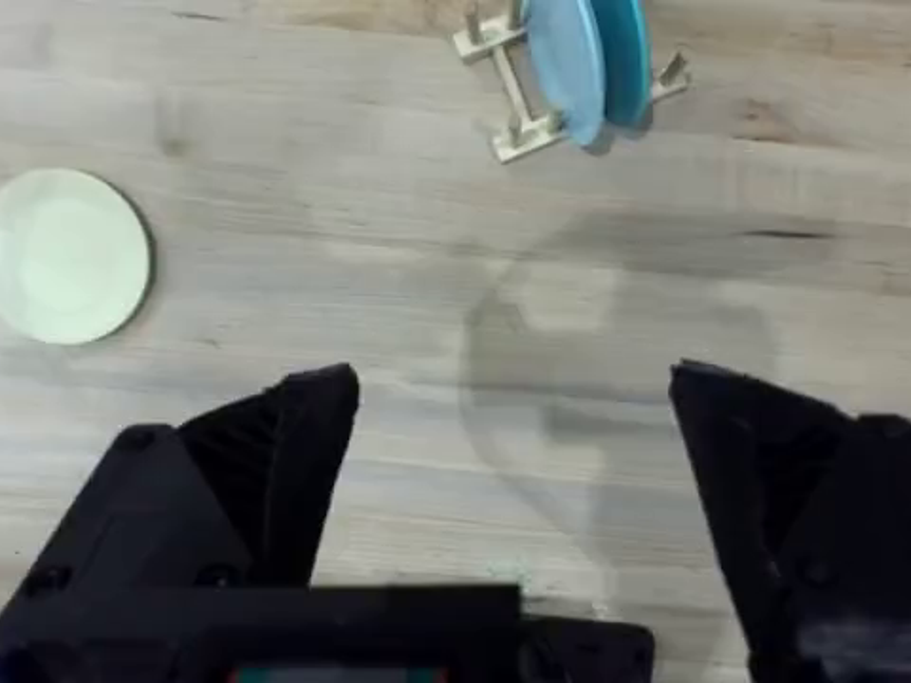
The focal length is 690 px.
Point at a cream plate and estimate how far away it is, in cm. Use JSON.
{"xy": [59, 239], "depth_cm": 46.1}
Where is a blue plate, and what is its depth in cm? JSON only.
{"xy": [562, 27], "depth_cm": 37.6}
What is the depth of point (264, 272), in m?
0.462
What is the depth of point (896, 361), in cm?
46.1
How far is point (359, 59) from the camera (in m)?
0.448
